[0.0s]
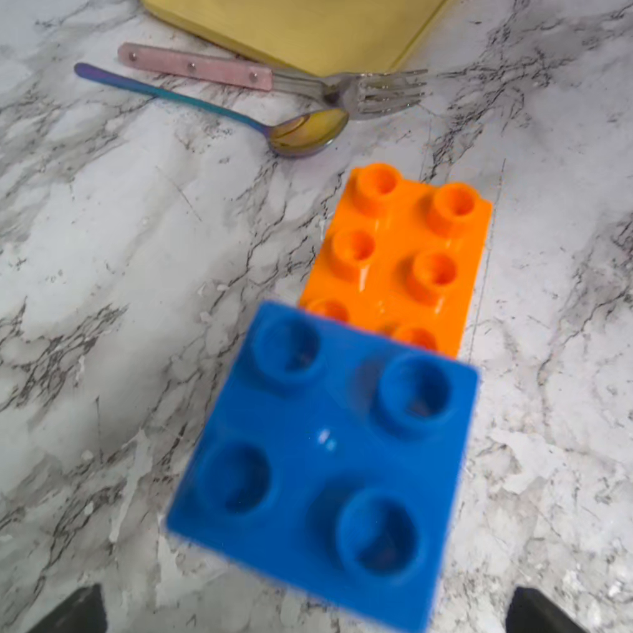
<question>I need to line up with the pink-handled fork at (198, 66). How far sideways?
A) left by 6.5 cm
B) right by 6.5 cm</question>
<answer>A)</answer>
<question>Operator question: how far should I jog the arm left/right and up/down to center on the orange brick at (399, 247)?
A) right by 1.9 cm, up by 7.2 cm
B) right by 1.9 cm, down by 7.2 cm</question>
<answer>A)</answer>
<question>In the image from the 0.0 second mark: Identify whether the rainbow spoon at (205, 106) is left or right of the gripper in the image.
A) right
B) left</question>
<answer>B)</answer>
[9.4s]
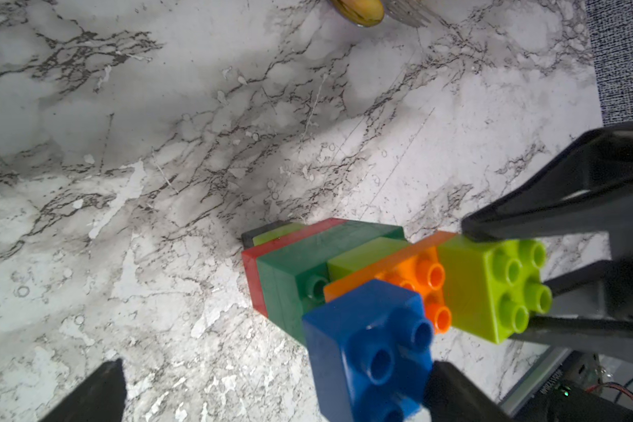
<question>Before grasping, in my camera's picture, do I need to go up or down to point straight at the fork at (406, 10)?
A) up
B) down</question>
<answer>A)</answer>
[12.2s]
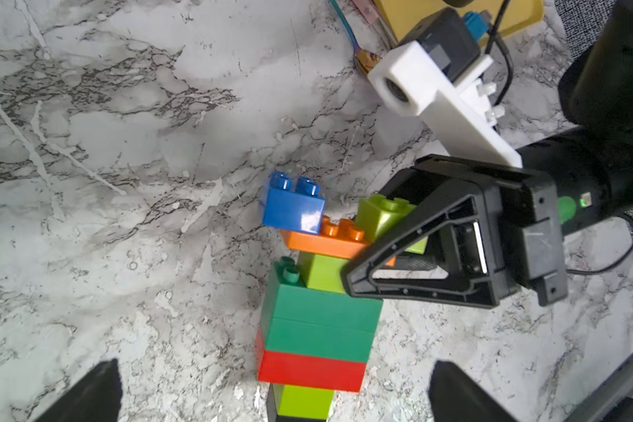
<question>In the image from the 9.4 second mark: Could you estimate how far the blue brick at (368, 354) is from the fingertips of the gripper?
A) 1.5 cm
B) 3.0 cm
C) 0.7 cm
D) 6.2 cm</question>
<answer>B)</answer>
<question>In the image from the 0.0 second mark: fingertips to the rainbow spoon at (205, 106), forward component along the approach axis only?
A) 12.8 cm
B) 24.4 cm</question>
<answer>B)</answer>
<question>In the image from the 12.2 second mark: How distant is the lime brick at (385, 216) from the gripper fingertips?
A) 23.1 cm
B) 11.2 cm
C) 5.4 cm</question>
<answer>B)</answer>
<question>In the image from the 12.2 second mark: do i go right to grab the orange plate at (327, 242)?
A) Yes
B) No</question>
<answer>A)</answer>
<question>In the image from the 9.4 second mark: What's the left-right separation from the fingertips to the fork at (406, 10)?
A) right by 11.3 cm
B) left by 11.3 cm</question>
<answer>A)</answer>
